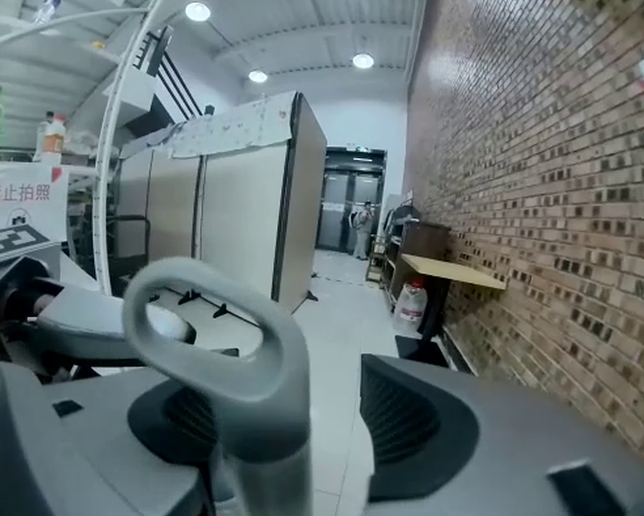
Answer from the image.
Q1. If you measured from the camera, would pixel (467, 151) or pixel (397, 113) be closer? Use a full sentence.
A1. Checking pixel (467, 151) against pixel (397, 113), the one with less depth is pixel (467, 151).

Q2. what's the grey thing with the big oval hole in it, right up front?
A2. it's a grey loop-shaped handle.

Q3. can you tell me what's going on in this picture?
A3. it's a wide-angle view from a gripper in a big indoor space, with tall pale partitions on the left, a tiled wall on the right and a person standing near the doors at the back.

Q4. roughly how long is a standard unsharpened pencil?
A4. about 19 cm

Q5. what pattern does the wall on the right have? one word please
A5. brick

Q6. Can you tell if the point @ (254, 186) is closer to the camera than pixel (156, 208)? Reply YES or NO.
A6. YES

